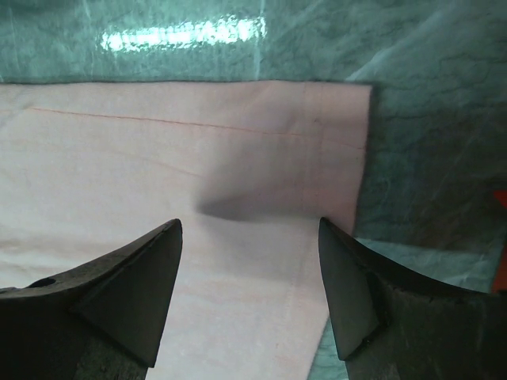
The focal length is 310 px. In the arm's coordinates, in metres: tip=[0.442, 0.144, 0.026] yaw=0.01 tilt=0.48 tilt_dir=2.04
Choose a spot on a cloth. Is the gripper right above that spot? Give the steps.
Cloth: pixel (247, 161)
Where the gripper would land: (254, 216)
Error right in the picture ≈ -0.003 m
Error up in the picture ≈ 0.029 m
Picture right, in the arm's axes = (cos(yaw), sin(yaw)) = (cos(0.01), sin(0.01)) = (1.000, 0.010)
Picture up, in the arm's axes = (-sin(yaw), cos(yaw)) = (-0.010, 1.000)
Move = error right · picture right + error up · picture up = -0.003 · (1.000, 0.010) + 0.029 · (-0.010, 1.000) = (-0.003, 0.029) m
Goal = tip + move = (0.442, 0.144) + (-0.003, 0.029) = (0.439, 0.173) m
Length of the move = √((-0.003)² + 0.029²) = 0.029 m
Lined up (within 0.02 m)? 0.029 ≥ 0.02, so no
